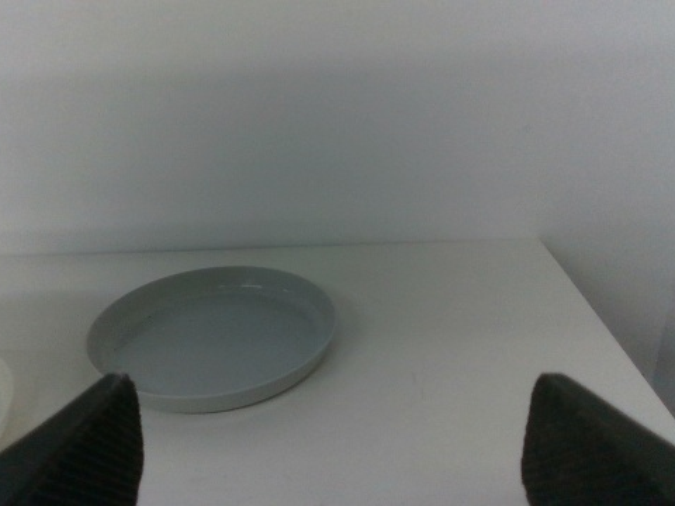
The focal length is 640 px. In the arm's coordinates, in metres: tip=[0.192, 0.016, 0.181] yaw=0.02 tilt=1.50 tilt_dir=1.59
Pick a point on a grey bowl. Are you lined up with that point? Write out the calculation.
Grey bowl: pixel (217, 338)
Spot straight below the gripper: below the image
Offset right in the image ≈ -0.073 m
Offset up in the image ≈ 0.327 m
Image right, in the arm's axes = (cos(yaw), sin(yaw)) = (cos(0.02), sin(0.02)) = (1.000, 0.020)
Image up, in the arm's axes = (-sin(yaw), cos(yaw)) = (-0.020, 1.000)
Move = offset right × image right + offset up × image up = -0.073 × (1.000, 0.020) + 0.327 × (-0.020, 1.000) = (-0.080, 0.326) m
Goal = tip + move = (0.192, 0.016) + (-0.080, 0.326) = (0.112, 0.342) m
Length of the move = √((-0.080)² + 0.326²) = 0.336 m
Lined up (within 0.02 m)? 0.336 ≥ 0.02, so no
